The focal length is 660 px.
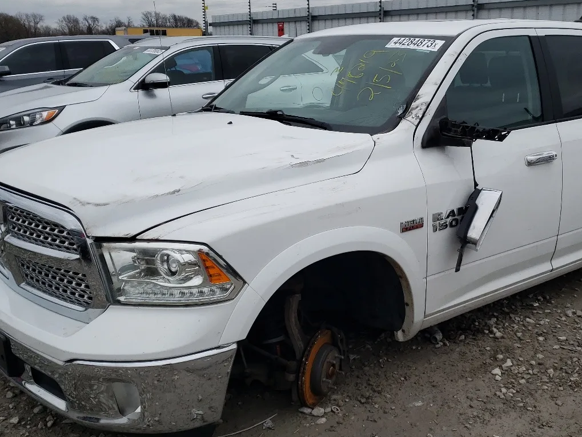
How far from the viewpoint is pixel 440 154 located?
327 centimetres

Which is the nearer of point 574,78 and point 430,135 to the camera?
point 430,135

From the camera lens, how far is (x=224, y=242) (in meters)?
2.55

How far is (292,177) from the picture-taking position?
2864 millimetres

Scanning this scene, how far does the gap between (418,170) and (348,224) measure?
0.53 metres

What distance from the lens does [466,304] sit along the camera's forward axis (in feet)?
11.7

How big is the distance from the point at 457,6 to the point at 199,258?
12718 mm

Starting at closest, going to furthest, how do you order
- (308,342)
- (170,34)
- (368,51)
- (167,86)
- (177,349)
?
(177,349), (308,342), (368,51), (167,86), (170,34)

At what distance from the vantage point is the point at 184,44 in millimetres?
7941

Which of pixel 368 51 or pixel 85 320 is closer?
pixel 85 320

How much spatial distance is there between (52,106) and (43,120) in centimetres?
21

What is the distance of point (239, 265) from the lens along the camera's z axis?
8.51 feet

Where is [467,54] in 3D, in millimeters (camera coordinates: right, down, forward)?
(961, -895, 3523)

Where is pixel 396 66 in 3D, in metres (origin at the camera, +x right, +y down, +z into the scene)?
(0.57, -0.83, 3.56)

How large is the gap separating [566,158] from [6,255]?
3067 mm

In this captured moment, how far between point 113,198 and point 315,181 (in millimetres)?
842

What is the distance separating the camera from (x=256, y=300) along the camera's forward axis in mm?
2647

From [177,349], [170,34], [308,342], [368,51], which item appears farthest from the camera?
[170,34]

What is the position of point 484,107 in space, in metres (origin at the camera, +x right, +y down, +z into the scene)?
(1.09, -0.63, 3.63)

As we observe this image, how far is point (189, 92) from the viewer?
7.76 m

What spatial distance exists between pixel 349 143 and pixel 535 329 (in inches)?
76.3

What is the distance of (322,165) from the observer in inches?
116

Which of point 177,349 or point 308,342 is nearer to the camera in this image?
point 177,349
